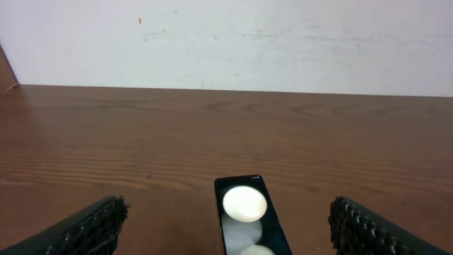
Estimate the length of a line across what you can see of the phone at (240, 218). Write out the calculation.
Physical span: about 7.0 cm
Opposite edges: (220, 221), (276, 213)
Span in the image = sqrt((276 - 220)^2 + (221 - 213)^2) = 57 px
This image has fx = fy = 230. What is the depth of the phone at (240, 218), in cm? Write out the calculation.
Distance = focal length * physical span / span in the image = 230 * 7.0 / 57 = 28.2 cm
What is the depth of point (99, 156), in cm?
37.2
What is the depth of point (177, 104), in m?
0.538
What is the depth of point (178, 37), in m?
0.552
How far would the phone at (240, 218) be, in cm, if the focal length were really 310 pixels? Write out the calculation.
Distance = focal length * physical span / span in the image = 310 * 7.0 / 57 = 38.1 cm
